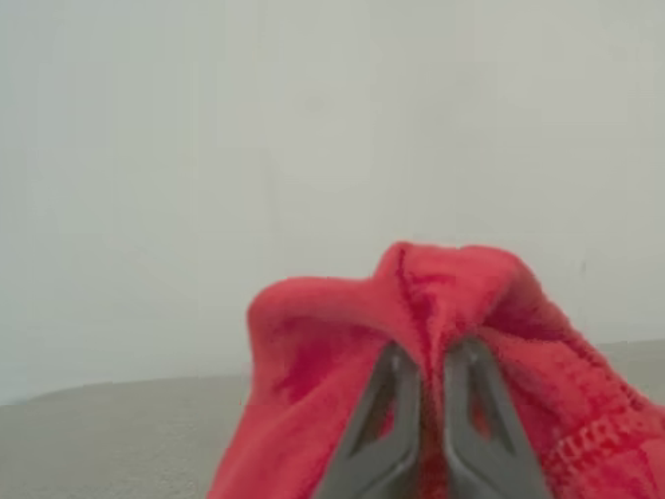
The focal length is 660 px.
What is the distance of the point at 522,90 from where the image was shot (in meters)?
0.53

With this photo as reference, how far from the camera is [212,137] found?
27.08 inches

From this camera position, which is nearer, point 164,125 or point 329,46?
point 329,46

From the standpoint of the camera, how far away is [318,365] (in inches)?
5.51

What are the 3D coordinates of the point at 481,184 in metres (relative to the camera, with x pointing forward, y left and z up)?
(0.574, -0.131, 0.057)

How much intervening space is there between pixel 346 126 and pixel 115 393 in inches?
11.84

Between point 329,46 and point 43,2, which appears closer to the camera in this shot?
point 329,46

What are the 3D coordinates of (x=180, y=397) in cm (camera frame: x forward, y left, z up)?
(52.1, 11.4, -11.4)

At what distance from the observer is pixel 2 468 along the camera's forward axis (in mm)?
491

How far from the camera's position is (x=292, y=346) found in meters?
0.14

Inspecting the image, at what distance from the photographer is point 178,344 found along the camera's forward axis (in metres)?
0.80

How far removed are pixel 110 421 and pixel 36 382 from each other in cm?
48.7

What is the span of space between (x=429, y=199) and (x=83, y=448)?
0.34 metres

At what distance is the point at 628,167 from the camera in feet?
1.68

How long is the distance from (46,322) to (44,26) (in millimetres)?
354

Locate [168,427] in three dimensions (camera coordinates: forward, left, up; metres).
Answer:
(0.469, 0.111, -0.123)

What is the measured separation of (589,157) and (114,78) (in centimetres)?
46.6

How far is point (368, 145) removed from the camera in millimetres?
613

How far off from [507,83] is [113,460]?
403mm

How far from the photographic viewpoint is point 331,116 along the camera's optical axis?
622 mm
